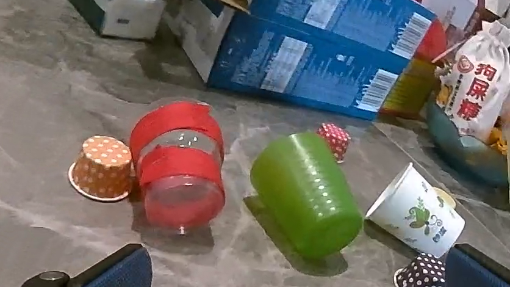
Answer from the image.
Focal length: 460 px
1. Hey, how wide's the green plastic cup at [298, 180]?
About 0.063 metres
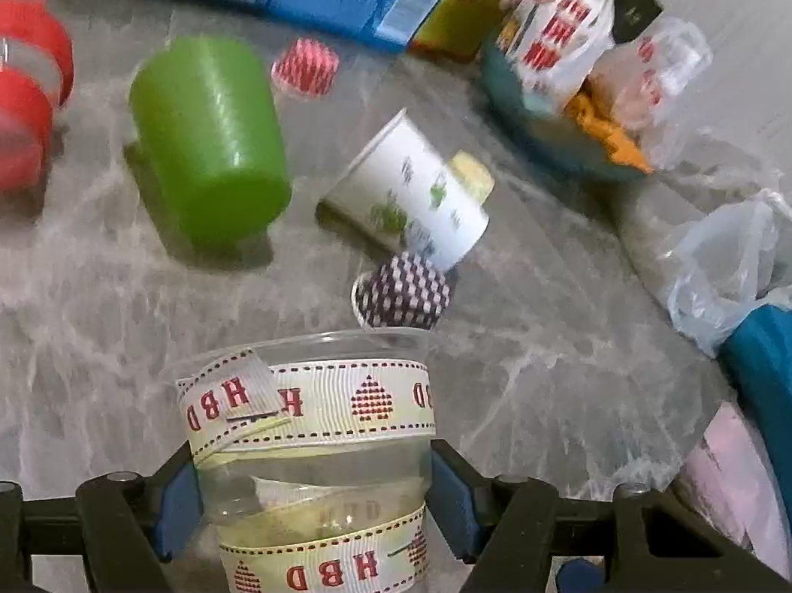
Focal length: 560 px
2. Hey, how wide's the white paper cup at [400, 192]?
About 0.079 metres
